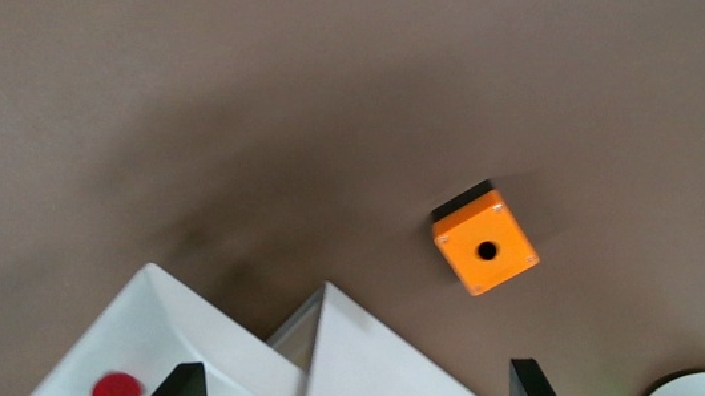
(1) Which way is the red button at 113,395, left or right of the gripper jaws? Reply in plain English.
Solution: Pretty sure it's left.
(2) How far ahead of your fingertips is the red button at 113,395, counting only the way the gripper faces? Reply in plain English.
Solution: The red button at 113,395 is 0.252m ahead.
